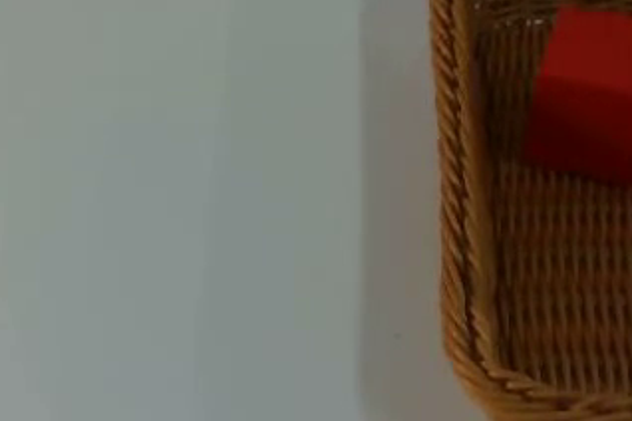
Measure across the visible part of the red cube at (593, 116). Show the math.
Physical size ≈ 6.9 cm
Edge pixels: (580, 174), (618, 11)
Size in the image = √((618 − 580)² + (174 − 11)²) = 167 px
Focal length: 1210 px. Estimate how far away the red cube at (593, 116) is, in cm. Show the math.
Distance = focal length × physical size / size in the image = 1210 × 6.9 / 167 = 50.0 cm
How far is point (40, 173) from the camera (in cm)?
54.0
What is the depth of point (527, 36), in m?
0.588
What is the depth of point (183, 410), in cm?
46.2
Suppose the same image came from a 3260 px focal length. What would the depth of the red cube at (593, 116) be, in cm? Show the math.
Distance = focal length × physical size / size in the image = 3260 × 6.9 / 167 = 134.7 cm
